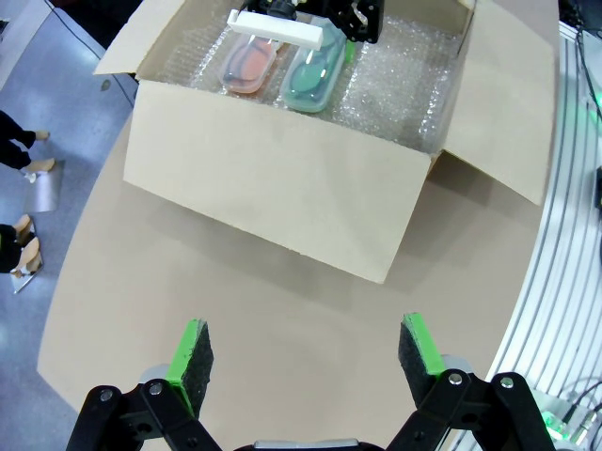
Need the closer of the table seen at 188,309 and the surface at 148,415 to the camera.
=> The surface at 148,415.
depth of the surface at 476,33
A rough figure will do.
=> 296 millimetres.
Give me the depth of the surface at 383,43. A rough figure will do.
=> 418 millimetres.
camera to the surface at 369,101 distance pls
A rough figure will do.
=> 403 millimetres.
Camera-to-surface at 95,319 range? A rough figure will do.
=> 415 millimetres.
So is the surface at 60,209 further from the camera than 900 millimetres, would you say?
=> Yes.
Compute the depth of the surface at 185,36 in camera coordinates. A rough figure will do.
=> 397 millimetres.
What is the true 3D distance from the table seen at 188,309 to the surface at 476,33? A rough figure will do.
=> 468 millimetres.
